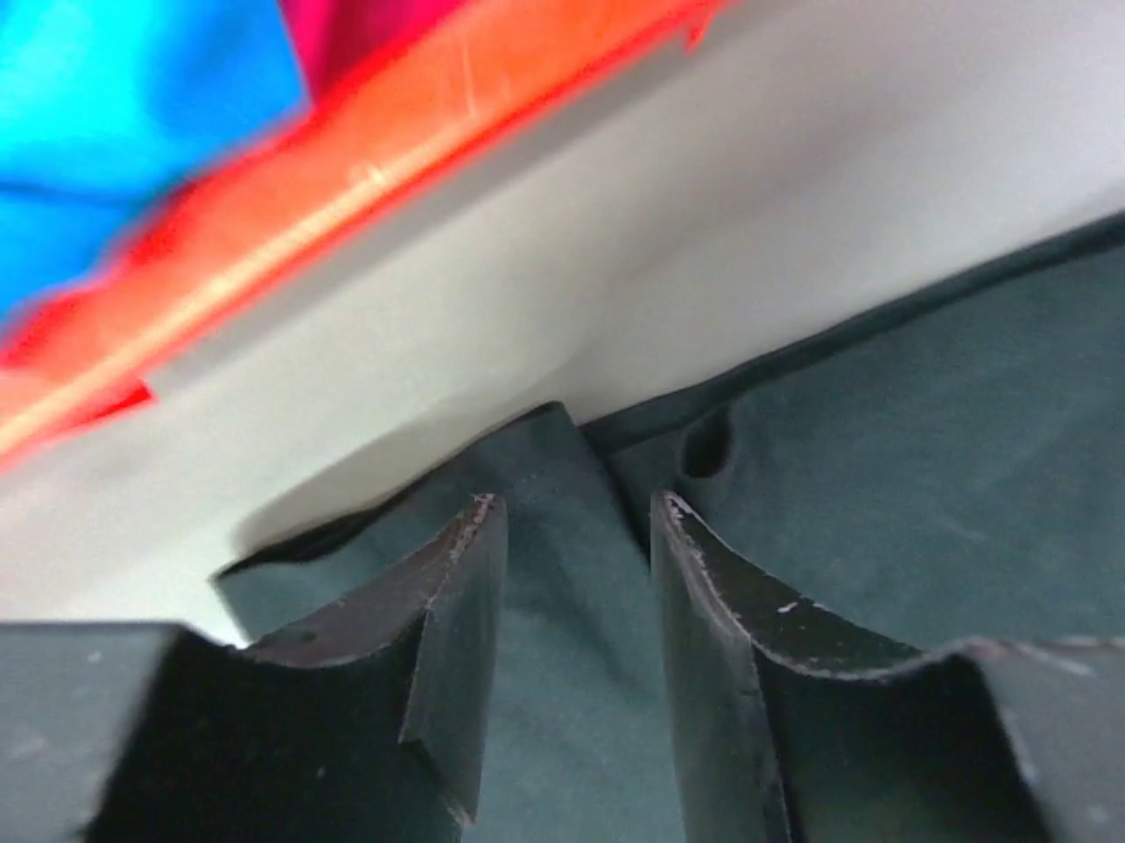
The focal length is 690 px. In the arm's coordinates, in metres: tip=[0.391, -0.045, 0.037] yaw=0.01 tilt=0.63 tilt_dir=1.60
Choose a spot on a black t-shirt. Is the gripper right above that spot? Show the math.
Black t-shirt: at (914, 439)
Spot straight below the gripper: (577, 479)
Gap right in the image: about 0.080 m
Gap up in the image: about 0.011 m
Image right, in the arm's axes = (cos(yaw), sin(yaw)) = (cos(0.01), sin(0.01)) = (1.000, 0.010)
Image up, in the arm's axes = (-sin(yaw), cos(yaw)) = (-0.010, 1.000)
Move = gap right * image right + gap up * image up = 0.080 * (1.000, 0.010) + 0.011 * (-0.010, 1.000) = (0.080, 0.012) m
Goal = tip + move = (0.391, -0.045) + (0.080, 0.012) = (0.471, -0.033) m
Length of the move = sqrt(0.080^2 + 0.012^2) = 0.081 m
Lined up (within 0.02 m)? 0.081 >= 0.02, so no
